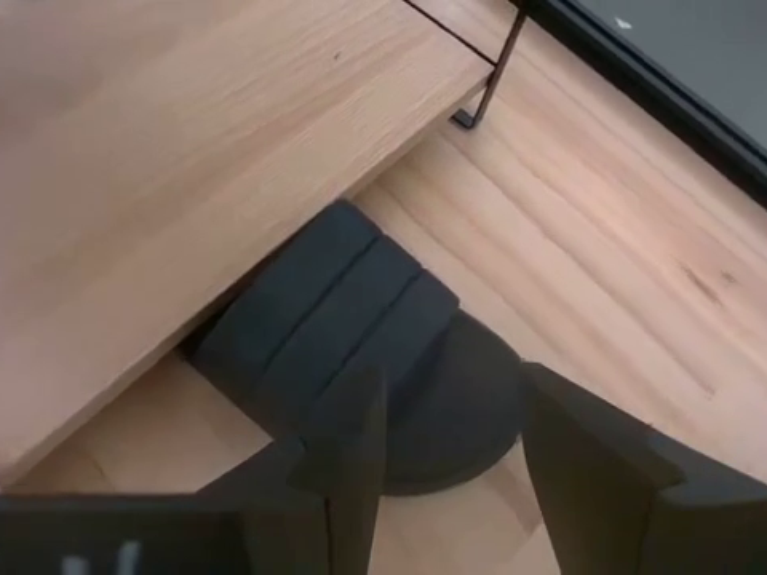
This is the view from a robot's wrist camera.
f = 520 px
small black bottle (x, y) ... Not in frame.
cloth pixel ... Cloth not visible.
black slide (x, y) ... (334, 334)
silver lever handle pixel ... No silver lever handle visible.
